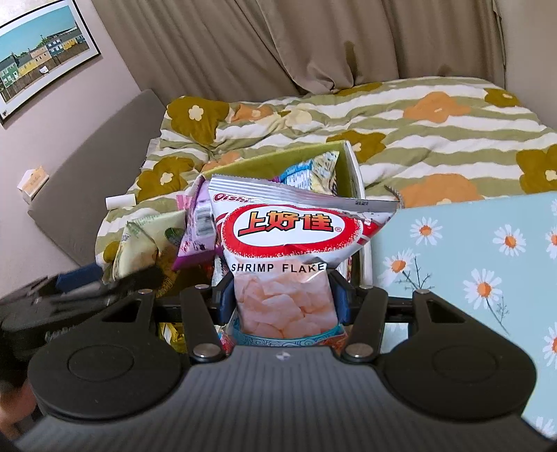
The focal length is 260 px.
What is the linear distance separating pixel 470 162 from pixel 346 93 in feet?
2.53

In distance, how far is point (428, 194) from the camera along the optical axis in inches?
24.19

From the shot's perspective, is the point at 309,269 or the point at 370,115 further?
the point at 370,115

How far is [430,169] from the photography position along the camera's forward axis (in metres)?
0.67

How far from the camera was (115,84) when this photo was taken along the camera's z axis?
1215 mm

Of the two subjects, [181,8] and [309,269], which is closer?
[309,269]

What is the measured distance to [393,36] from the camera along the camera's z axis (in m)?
1.04

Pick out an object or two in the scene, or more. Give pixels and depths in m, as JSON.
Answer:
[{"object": "light blue panel", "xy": [487, 256], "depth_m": 0.280}, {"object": "duvet", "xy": [435, 139], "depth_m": 0.728}, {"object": "box", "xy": [350, 163], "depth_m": 0.336}, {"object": "shrimp flake bag", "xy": [283, 256], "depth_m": 0.116}]

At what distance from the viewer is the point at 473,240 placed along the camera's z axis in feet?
1.00

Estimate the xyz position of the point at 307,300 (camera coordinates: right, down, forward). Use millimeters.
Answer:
(11, 37, 108)

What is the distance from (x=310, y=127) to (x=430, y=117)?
497 millimetres

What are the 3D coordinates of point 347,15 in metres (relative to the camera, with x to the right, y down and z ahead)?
(0.317, -0.961, 0.939)

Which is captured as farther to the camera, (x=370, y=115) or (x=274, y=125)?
(x=274, y=125)

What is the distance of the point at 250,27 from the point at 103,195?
1.14m

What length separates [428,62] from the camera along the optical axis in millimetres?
1064

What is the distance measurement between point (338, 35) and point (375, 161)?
0.78m

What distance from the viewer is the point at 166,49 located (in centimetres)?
121.5

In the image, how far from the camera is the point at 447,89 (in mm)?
866
